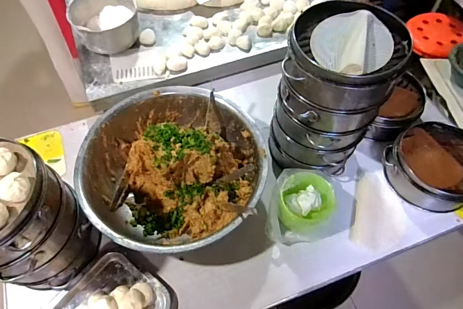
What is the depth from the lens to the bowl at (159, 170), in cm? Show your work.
Edge pixels: (74, 169), (269, 169)
Actual size across the view ≈ 42.2 cm
Size in pixels = 269 − 74 = 195 px
Focal length ≈ 320 px
Distance = focal length × actual size ÷ size in pixels = 320 × 42.2 ÷ 195 = 69.3 cm
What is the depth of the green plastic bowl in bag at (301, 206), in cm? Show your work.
Edge pixels: (300, 169), (300, 241)
Actual size across the view ≈ 15.3 cm
Size in pixels = 241 − 169 = 72 px
Distance = focal length × actual size ÷ size in pixels = 320 × 15.3 ÷ 72 = 68.0 cm
